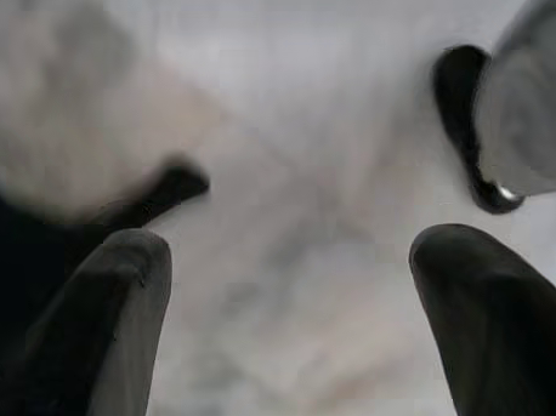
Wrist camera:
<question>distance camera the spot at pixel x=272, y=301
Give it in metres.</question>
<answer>0.732</answer>
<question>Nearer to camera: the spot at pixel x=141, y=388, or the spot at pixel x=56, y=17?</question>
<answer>spot at pixel x=141, y=388</answer>
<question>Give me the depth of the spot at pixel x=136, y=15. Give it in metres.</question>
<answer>0.639</answer>
